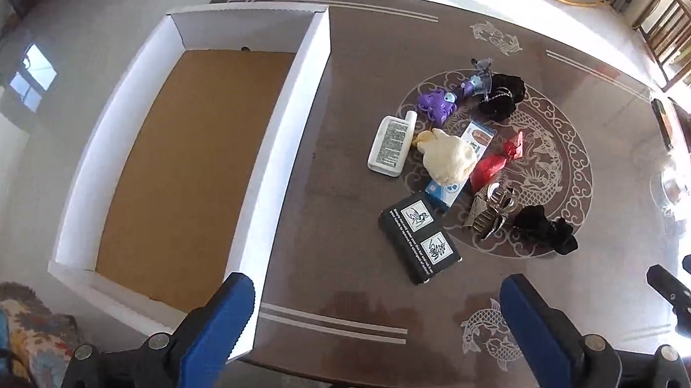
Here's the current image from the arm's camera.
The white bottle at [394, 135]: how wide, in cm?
5.0
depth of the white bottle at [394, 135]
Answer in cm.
43.6
